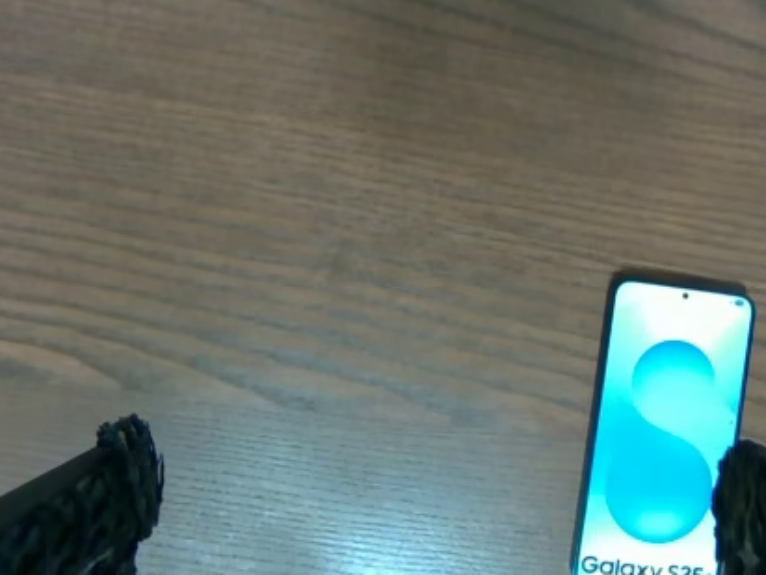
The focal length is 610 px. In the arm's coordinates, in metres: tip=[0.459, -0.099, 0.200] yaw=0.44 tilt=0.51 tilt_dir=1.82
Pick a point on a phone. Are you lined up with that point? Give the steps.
Phone: at (670, 378)
Spot straight below the gripper: (391, 348)
Error right in the picture ≈ 0.140 m
Error up in the picture ≈ -0.015 m
Picture right, in the arm's axes = (cos(yaw), sin(yaw)) = (cos(0.44), sin(0.44)) = (0.905, 0.426)
Picture up, in the arm's axes = (-sin(yaw), cos(yaw)) = (-0.426, 0.905)
Move = error right × picture right + error up × picture up = 0.140 × (0.905, 0.426) + (-0.015) × (-0.426, 0.905) = (0.133, 0.046) m
Goal = tip + move = (0.459, -0.099) + (0.133, 0.046) = (0.592, -0.053) m
Distance to move = √(0.133² + 0.046²) = 0.141 m
Lined up (within 0.02 m)? 0.141 ≥ 0.02, so no
